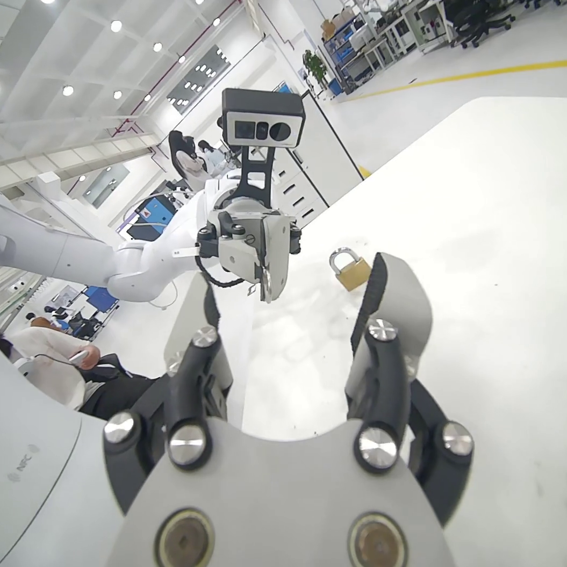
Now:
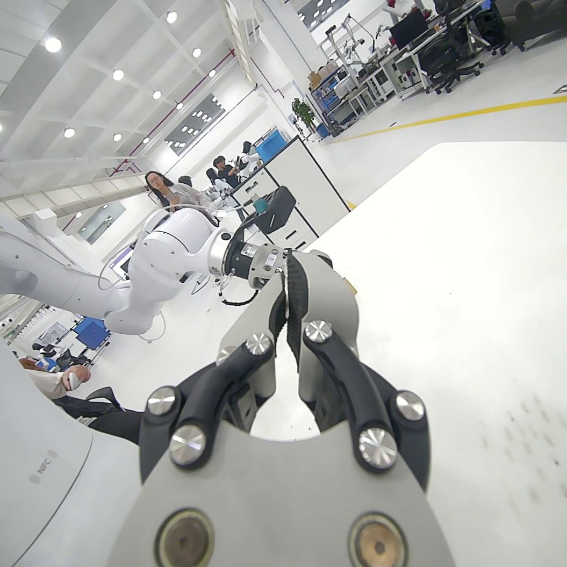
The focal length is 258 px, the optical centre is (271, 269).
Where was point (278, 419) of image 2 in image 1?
[277, 415]
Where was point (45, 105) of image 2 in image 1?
[41, 61]
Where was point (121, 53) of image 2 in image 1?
[120, 2]
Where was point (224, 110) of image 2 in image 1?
[229, 64]
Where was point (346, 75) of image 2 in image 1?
[363, 24]
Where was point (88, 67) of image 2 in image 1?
[83, 18]
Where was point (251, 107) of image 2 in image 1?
[258, 60]
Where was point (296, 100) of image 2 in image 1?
[308, 52]
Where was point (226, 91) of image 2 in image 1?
[231, 42]
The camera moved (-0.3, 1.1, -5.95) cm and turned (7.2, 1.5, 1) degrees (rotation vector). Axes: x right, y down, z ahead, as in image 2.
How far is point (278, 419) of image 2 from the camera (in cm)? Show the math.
Match in image 1: (277, 415)
Lens distortion: small
Without the rotation = (277, 415) rotated by (-7.2, -1.5, -1) degrees = (274, 461)
Disparity in y = 461 - 419 = 42 px
Pixels from centre = 461 - 269 = 192 px
Depth = (focal length × move down - pixels from centre × move ahead) / disparity = (258 × 1.1 - 192 × (-5.95)) / 42 = (283.8 - (-1142.4)) / 42 = 1426.2 / 42 = 34.0 cm
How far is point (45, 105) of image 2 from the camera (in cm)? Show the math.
Match in image 1: (41, 61)
Lens distortion: too large to triangulate
Estimated depth ≈ 358.3 cm
